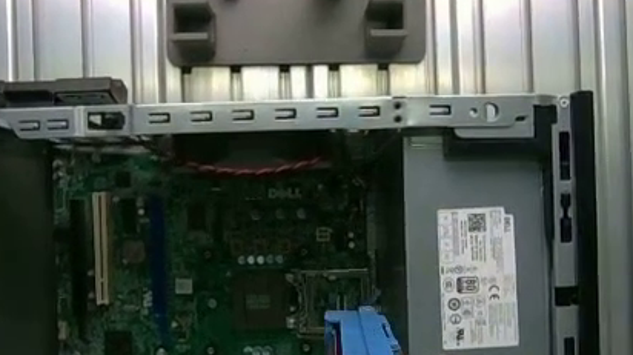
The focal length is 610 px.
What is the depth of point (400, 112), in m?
0.319
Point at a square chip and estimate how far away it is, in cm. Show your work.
Pixel: (257, 289)
Edges: (260, 271), (260, 329)
Size in the image = 329 - 271 = 58 px
Real size: about 4.5 cm
Distance = focal length * real size / size in the image = 610 * 4.5 / 58 = 47.3 cm
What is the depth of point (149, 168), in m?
0.471
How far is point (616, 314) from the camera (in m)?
0.494
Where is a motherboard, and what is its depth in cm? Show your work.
Pixel: (203, 274)
Edges: (58, 302), (374, 295)
Size in the image = sqrt((374 - 58)^2 + (302 - 295)^2) = 316 px
Real size: about 24.5 cm
Distance = focal length * real size / size in the image = 610 * 24.5 / 316 = 47.3 cm
